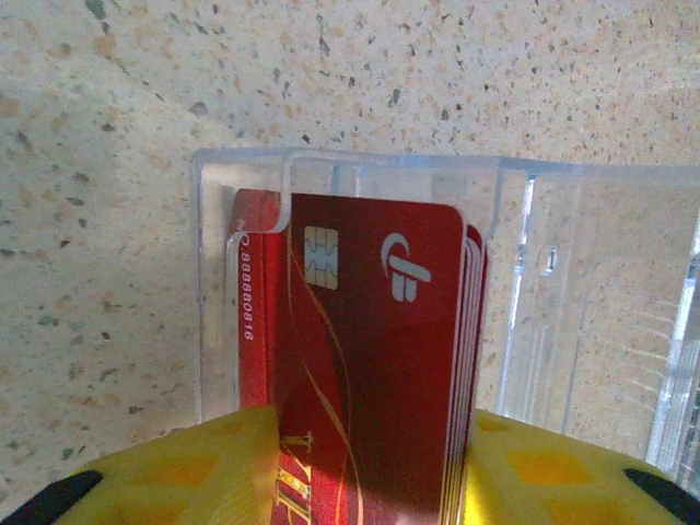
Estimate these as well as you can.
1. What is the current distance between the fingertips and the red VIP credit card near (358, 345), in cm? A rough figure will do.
It's 3 centimetres.
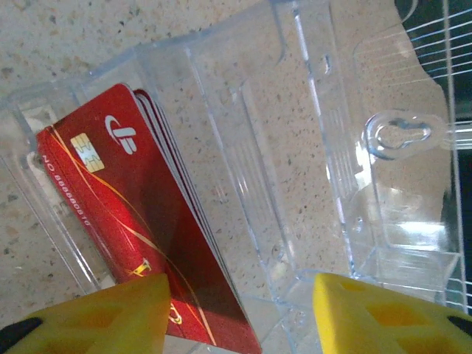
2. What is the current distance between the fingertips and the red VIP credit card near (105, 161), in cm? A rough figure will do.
It's 6 centimetres.
